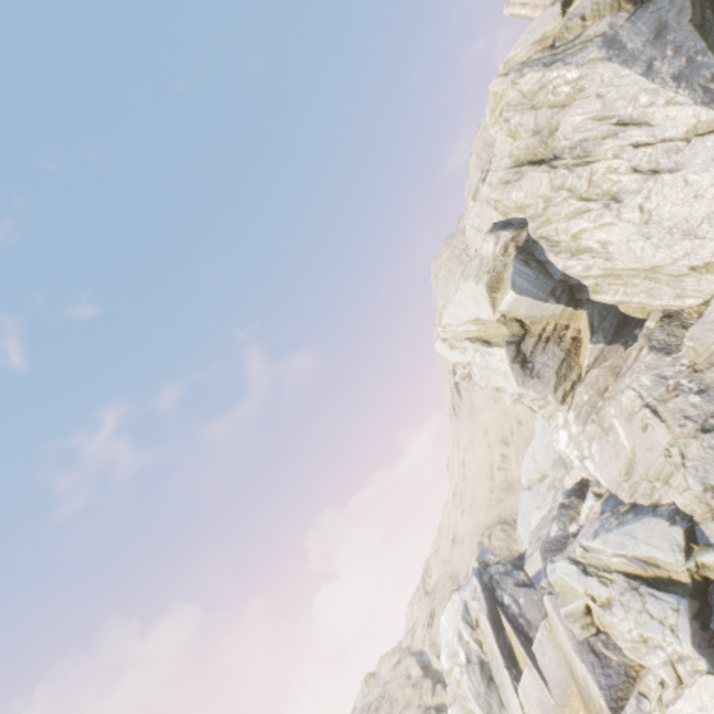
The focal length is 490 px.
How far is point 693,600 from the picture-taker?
642 inches

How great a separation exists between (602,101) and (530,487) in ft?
76.2

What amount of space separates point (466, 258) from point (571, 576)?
685 inches

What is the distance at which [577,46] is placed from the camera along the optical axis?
21.9 metres

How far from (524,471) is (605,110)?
2302cm

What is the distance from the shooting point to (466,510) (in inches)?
2346

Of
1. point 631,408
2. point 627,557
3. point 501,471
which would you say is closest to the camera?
point 627,557

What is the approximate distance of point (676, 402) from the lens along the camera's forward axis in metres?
19.5

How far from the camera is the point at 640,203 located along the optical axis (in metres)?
20.3

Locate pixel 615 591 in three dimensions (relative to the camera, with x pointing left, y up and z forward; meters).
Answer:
(-8.73, -7.92, 17.97)

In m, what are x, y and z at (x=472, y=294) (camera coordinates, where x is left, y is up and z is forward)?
(-6.16, 3.46, 26.94)

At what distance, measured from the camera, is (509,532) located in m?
41.6

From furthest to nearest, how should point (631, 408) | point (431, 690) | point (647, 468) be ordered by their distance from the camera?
point (431, 690), point (631, 408), point (647, 468)

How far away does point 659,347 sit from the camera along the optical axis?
21.1 m

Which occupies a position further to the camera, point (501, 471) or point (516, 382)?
point (501, 471)

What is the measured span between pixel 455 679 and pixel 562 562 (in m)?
9.88

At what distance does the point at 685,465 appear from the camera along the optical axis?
18.1m

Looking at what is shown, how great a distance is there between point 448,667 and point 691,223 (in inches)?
923

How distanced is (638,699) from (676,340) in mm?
12695

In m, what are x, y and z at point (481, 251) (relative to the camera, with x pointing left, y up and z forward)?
(-6.49, 5.62, 26.25)

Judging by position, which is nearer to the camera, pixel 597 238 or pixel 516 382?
pixel 597 238

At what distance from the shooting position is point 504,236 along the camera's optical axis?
83.0 feet

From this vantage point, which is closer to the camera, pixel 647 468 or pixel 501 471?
pixel 647 468
